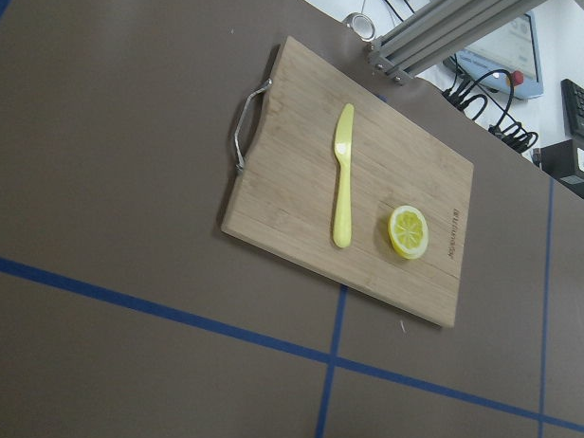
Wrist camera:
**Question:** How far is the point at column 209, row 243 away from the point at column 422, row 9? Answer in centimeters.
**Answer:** In the real scene, the point at column 209, row 243 and the point at column 422, row 9 are separated by 36.2 cm, point to point.

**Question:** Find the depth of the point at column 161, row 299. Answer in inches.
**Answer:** Relative to the camera, the point at column 161, row 299 sits at a depth of 15.5 in.

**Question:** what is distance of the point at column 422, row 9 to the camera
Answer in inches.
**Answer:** Seen from the camera, the point at column 422, row 9 lies at a depth of 20.1 in.

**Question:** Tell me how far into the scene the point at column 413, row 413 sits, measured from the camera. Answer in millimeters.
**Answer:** The point at column 413, row 413 sits 523 mm from the camera.

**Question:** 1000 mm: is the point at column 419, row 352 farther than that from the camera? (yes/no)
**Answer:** No.

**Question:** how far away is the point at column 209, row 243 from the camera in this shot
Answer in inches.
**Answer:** Along the camera's viewing axis, the point at column 209, row 243 is 16.7 in out.

